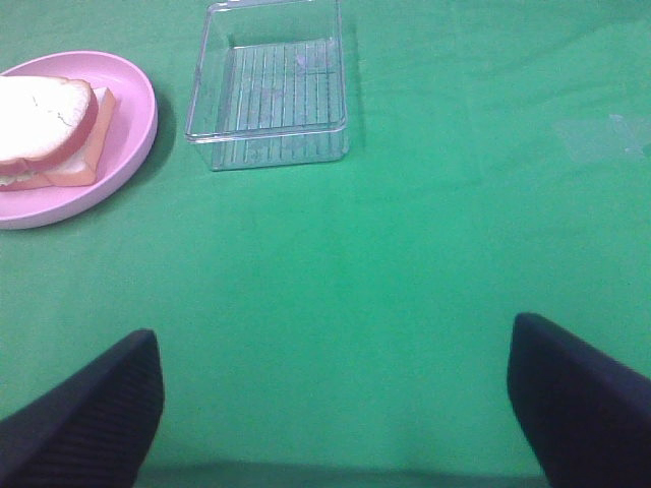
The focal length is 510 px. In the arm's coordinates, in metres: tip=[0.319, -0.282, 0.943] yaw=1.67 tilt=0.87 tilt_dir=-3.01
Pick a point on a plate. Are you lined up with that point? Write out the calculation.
Plate: pixel (37, 207)
Spot straight below the gripper: (332, 450)
Error right in the picture ≈ -0.246 m
Error up in the picture ≈ 0.192 m
Picture right, in the arm's axes = (cos(yaw), sin(yaw)) = (cos(1.67), sin(1.67)) = (-0.099, 0.995)
Picture up, in the arm's axes = (-sin(yaw), cos(yaw)) = (-0.995, -0.099)
Move = error right · picture right + error up · picture up = -0.246 · (-0.099, 0.995) + 0.192 · (-0.995, -0.099) = (-0.167, -0.264) m
Target = tip + move = (0.319, -0.282) + (-0.167, -0.264) = (0.152, -0.546) m
Length of the move = √((-0.167)² + (-0.264)²) = 0.312 m
Lined up (within 0.02 m)? 0.312 ≥ 0.02, so no
